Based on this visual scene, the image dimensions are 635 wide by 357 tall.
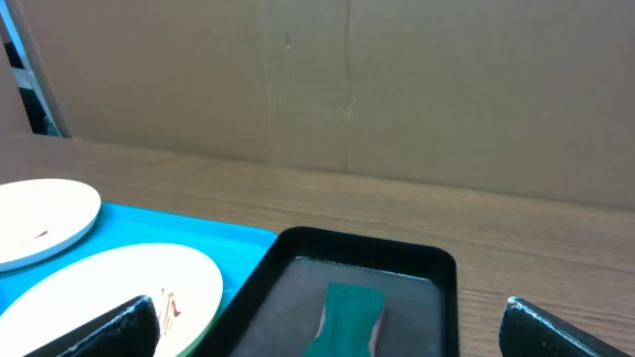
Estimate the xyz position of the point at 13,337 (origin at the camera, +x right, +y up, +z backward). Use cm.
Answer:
(-25.0, -13.1, -29.8)

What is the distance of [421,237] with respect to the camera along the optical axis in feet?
1.511

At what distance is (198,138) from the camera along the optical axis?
29.59 inches

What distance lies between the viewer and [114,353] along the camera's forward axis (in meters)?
0.077

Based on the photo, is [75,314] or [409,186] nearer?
[75,314]

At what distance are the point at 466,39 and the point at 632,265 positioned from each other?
34.7 centimetres

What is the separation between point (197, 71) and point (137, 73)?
0.156 m

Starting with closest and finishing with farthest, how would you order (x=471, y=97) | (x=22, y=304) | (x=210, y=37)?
(x=22, y=304) < (x=471, y=97) < (x=210, y=37)

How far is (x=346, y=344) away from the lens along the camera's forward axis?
0.276m

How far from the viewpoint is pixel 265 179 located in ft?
2.083

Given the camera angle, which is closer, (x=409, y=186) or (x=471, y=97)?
(x=471, y=97)

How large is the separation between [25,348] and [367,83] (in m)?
0.512

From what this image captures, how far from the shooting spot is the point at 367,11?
20.69 inches

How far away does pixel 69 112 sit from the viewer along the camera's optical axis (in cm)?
89.3

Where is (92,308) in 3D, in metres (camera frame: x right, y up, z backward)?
(-0.215, -0.125, -0.344)

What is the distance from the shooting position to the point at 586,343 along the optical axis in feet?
0.213

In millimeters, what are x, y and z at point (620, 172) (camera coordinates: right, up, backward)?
(434, 8, -497)

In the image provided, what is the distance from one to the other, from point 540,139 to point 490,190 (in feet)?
0.349

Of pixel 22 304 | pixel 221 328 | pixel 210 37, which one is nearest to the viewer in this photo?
pixel 221 328

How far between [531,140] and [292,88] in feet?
1.272

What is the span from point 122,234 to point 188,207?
4.08 inches

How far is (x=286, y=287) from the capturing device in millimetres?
373

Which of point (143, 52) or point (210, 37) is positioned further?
point (143, 52)
